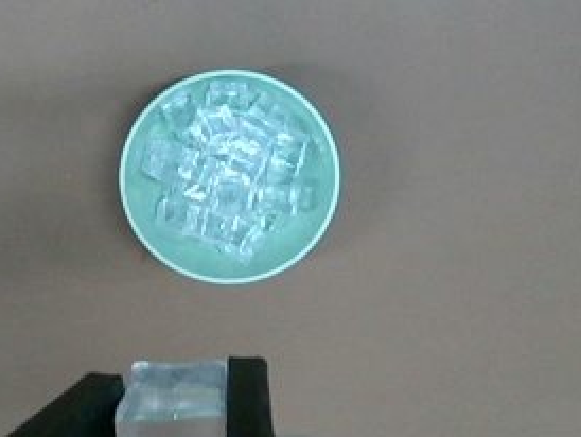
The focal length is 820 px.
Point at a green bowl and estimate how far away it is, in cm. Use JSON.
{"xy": [189, 257], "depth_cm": 51.6}
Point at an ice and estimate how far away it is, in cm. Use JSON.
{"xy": [170, 412], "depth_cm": 14.1}
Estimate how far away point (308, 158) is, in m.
0.514
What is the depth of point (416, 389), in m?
0.585
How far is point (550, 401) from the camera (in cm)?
58.9
